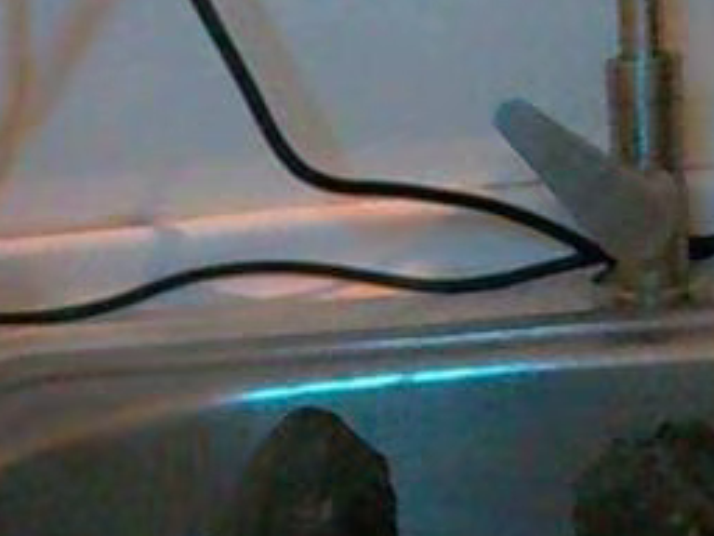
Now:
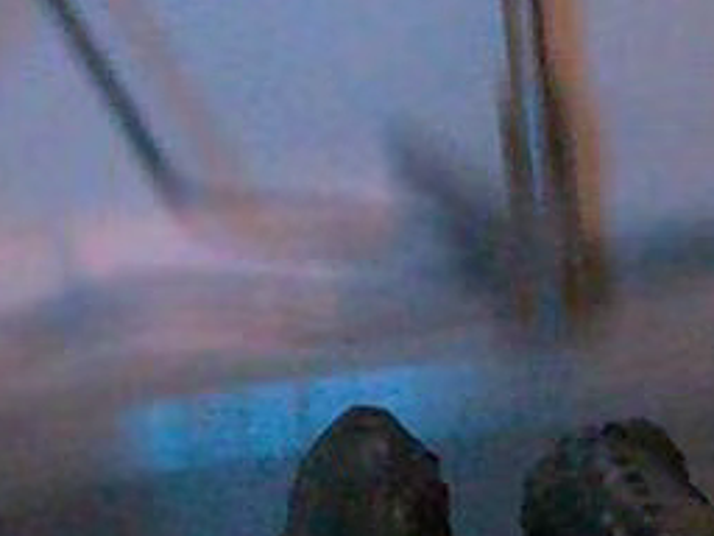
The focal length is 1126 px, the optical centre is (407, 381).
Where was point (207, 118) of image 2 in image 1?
[306, 92]
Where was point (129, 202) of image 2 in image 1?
[225, 177]
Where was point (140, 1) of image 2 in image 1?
out of view
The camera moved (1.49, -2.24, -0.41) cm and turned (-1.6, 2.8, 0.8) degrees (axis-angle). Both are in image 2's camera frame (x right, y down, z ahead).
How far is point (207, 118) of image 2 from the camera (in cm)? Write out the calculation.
Match in image 1: (306, 92)
Lens distortion: small
Corrected for the turn = (306, 92) rotated by (1.6, -2.8, -0.8) degrees = (245, 58)
Parallax in y = 58 - 118 = -60 px
Pixels from centre = 58 - 381 = -323 px
Depth = (focal length * move down - pixels from centre * move ahead) / parallax = (1126 * (-2.24) - (-323) * (-0.41)) / (-60) = (-2522.24 - 132.43) / (-60) = -2654.67 / (-60) = 44.2 cm
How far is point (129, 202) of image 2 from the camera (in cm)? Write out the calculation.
Match in image 1: (225, 177)
Lens distortion: small
Corrected for the turn = (225, 177) rotated by (1.6, -2.8, -0.8) degrees = (164, 145)
Parallax in y = 145 - 202 = -57 px
Pixels from centre = 145 - 381 = -236 px
Depth = (focal length * move down - pixels from centre * move ahead) / parallax = (1126 * (-2.24) - (-236) * (-0.41)) / (-57) = (-2522.24 - 96.76) / (-57) = -2619 / (-57) = 45.9 cm
